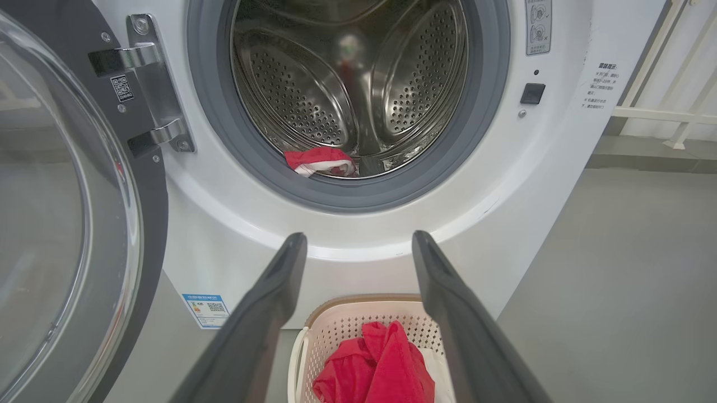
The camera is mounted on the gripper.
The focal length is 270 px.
Q1. Judging from the image, how far is the spot at pixel (163, 356) from the spot at pixel (205, 273), in mm? No need to be exact. Digits only.
A1. 209

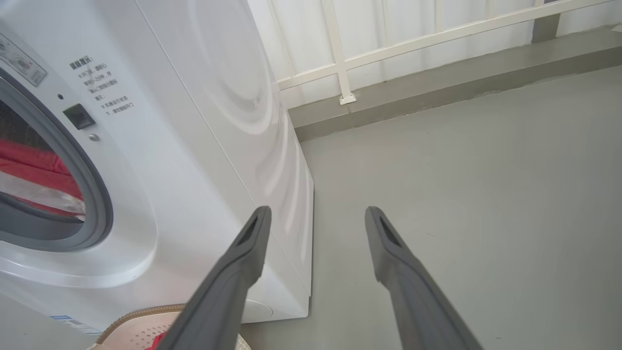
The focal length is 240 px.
Q2. Judging from the image, how far is the spot at pixel (378, 76) from the white railing @ (340, 59), in mm? No need to be exact. Digits only.
A2. 266

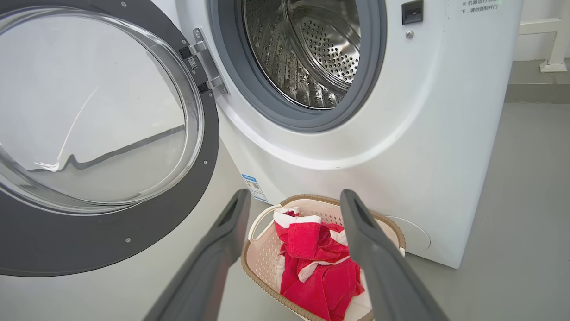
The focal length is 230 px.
Q3. Judging from the image, how far is the clothes @ (316, 261) from the basket @ (263, 251), in mm? No need to be exact. Digits only.
A3. 132

